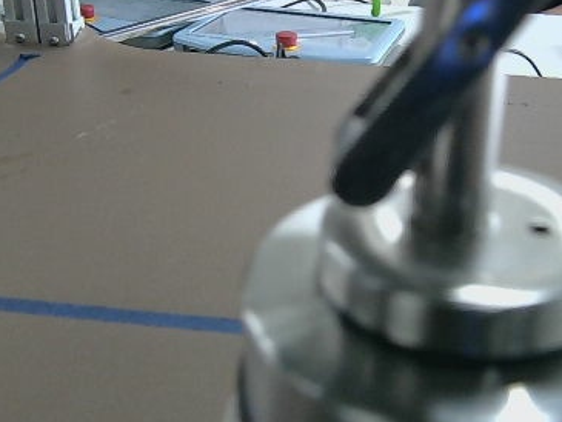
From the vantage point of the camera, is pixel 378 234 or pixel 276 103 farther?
pixel 276 103

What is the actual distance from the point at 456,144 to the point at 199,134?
1.369 ft

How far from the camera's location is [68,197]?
0.44 metres

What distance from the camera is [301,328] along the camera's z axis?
13.1 cm

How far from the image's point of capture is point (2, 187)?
45.6cm

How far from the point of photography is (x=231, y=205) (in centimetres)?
43.7

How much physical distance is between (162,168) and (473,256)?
14.73 inches

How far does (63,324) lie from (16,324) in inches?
0.84

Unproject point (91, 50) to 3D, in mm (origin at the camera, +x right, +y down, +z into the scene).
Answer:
(-181, -155, 697)

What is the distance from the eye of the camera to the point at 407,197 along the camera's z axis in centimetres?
14.1

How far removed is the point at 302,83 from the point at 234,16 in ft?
1.67

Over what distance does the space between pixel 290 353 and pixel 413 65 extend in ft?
0.18

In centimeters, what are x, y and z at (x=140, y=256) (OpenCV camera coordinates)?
(-7.4, 2.4, 38.9)

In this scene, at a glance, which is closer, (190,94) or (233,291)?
(233,291)

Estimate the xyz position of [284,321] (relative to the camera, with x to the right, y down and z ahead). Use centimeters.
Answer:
(0.1, 2.0, 13.4)

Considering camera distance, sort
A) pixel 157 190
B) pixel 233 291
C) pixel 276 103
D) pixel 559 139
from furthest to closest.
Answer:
pixel 276 103 > pixel 559 139 > pixel 157 190 > pixel 233 291

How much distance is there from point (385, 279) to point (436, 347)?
1.4cm

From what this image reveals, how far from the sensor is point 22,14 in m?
0.68

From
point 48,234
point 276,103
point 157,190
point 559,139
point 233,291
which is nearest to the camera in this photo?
point 233,291

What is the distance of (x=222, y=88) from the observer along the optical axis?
24.20 inches

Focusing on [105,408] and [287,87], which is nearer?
[105,408]

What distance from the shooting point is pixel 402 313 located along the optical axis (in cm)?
12.1

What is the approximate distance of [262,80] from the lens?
63.2 centimetres
